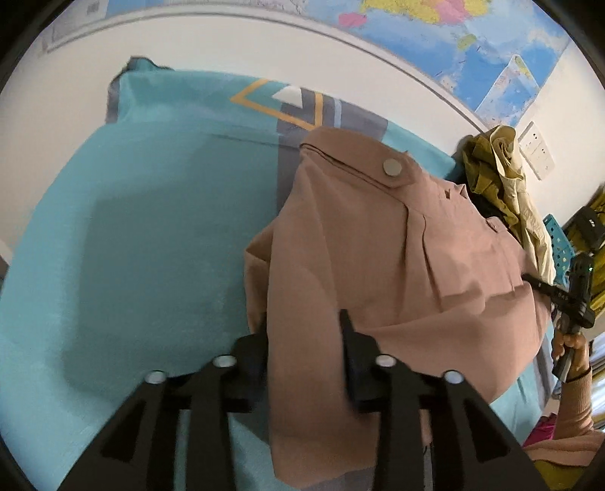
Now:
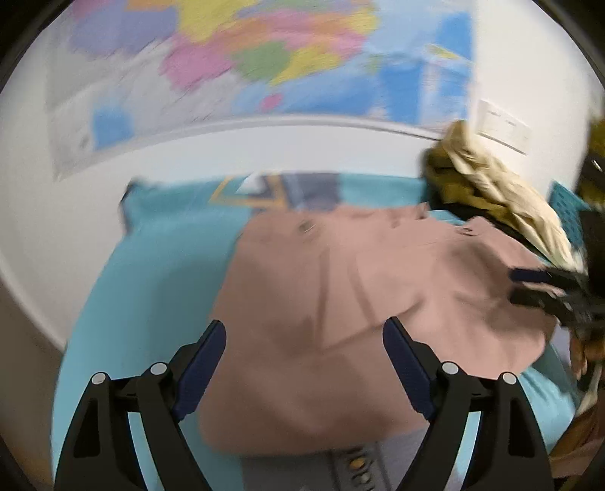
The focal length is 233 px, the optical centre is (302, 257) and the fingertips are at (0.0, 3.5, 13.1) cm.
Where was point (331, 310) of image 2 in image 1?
[410, 278]
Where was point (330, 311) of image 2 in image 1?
[409, 279]
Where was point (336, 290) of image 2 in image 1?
[413, 255]
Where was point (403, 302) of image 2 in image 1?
[461, 286]
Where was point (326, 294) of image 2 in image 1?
[405, 256]
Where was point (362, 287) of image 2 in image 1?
[432, 259]
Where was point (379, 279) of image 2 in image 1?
[445, 254]
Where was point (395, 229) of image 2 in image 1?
[449, 202]
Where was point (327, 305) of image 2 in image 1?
[407, 271]
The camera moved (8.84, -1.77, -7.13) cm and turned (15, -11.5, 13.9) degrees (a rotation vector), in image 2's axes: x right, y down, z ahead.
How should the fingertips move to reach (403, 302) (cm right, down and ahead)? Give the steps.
Match in image 1: (461, 286)
Lens distortion: too large to triangulate
Depth by eye ≈ 21.3 cm
Right of the camera ≈ 10.0 cm
Down from the camera ≈ 4.5 cm
From the fingertips = (right, down, depth) − fingertips = (10.0, 4.5, 21.3) − (0.0, 3.5, 13.1) = (10.0, 1.0, 8.2) cm
Between the fingers? no
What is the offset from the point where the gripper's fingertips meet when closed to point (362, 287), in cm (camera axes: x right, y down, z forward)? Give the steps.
Match in image 1: (432, 259)
Lens distortion: too large to triangulate
Depth by eye ≈ 21.9 cm
Right of the camera ≈ 5.8 cm
Down from the camera ≈ 2.9 cm
From the fingertips = (right, down, depth) − fingertips = (5.8, 2.9, 21.9) − (0.0, 3.5, 13.1) = (5.8, -0.6, 8.8) cm
Between the fingers? no
